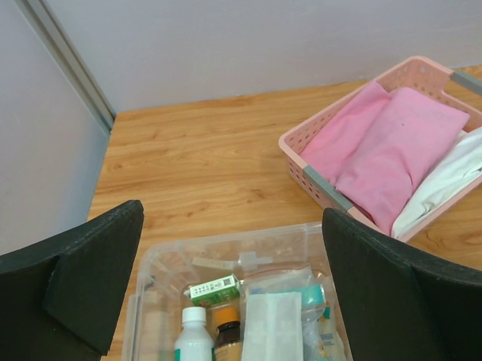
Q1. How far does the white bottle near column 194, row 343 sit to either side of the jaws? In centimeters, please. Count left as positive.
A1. 4.1

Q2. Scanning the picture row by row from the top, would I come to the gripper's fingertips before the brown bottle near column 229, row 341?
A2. yes

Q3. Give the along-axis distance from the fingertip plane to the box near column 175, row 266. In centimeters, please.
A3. 6.6

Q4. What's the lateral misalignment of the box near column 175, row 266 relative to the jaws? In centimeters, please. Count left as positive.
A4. 6.7

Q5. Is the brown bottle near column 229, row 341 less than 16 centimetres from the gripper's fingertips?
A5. no

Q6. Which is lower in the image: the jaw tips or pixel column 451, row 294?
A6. pixel column 451, row 294

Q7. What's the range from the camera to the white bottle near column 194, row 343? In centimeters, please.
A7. 34.0

